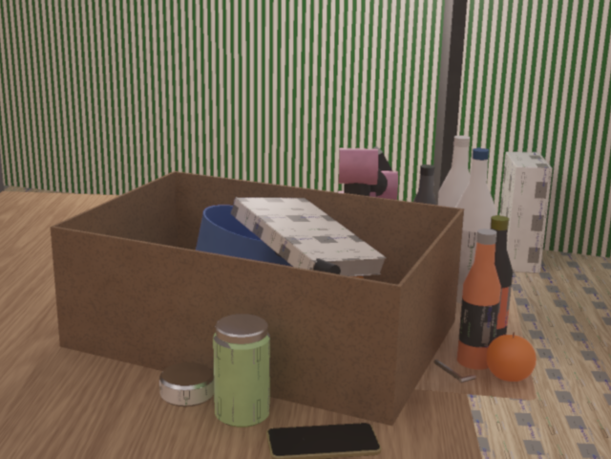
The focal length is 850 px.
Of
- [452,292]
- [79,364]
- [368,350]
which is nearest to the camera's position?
[368,350]

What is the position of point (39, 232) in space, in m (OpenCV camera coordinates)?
(-0.644, 0.008, 2.024)

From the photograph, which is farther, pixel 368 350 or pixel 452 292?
pixel 452 292

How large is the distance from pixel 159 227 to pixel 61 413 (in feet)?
1.765

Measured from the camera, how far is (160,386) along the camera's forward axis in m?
1.291

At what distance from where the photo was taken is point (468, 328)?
140.2 cm

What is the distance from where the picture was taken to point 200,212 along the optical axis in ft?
5.696

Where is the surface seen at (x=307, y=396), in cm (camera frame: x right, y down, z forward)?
(0.4, 25.3, 128.6)

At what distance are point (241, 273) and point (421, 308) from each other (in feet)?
0.935

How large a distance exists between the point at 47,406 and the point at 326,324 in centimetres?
44.4

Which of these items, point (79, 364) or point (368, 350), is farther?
point (79, 364)

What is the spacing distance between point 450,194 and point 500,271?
31.1 centimetres

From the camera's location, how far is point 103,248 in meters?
1.356

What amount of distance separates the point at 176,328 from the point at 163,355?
2.32 inches

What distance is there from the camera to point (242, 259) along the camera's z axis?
1260 mm

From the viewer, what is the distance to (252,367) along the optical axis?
47.08 inches

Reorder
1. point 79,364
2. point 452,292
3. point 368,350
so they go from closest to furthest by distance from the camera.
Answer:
point 368,350 → point 79,364 → point 452,292

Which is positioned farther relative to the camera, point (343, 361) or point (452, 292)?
point (452, 292)

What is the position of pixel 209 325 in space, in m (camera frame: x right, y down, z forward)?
(-0.150, 0.150, 1.319)

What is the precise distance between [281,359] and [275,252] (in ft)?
0.754

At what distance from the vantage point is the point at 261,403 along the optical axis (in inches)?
48.19

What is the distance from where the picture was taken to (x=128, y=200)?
158.5 cm

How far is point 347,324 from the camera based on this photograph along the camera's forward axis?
1.224m
